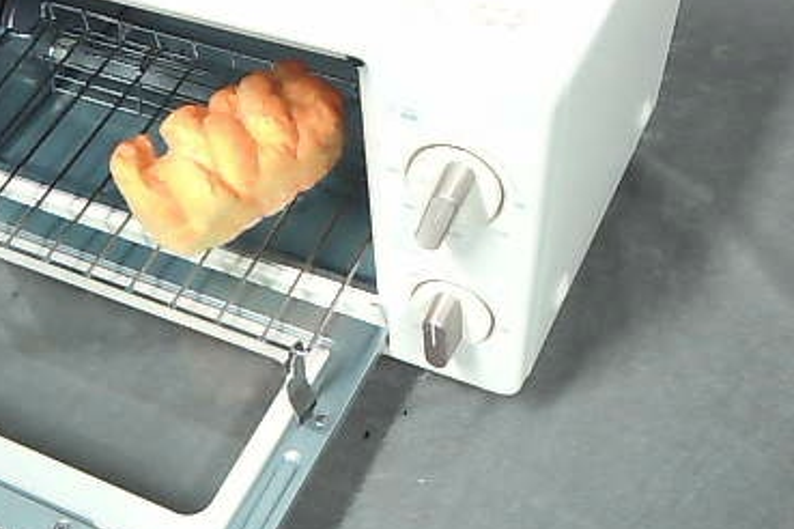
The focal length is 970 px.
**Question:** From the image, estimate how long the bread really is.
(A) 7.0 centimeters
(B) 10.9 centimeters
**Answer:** B

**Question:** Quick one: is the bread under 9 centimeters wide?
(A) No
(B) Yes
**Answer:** B

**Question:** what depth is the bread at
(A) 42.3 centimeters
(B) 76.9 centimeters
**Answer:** A

